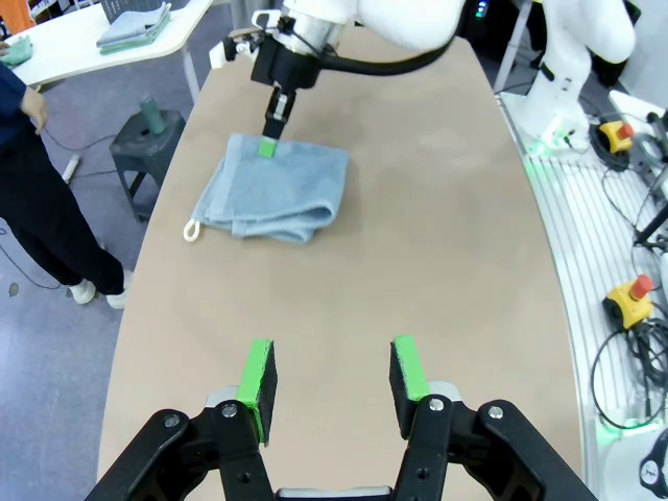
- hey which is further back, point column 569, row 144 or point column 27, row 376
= point column 27, row 376
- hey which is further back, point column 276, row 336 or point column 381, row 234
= point column 381, row 234
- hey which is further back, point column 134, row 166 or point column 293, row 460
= point column 134, row 166
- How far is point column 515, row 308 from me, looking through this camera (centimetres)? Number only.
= 46.2
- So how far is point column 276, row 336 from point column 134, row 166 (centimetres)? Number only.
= 119.2
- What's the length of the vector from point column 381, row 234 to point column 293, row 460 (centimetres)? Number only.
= 31.1
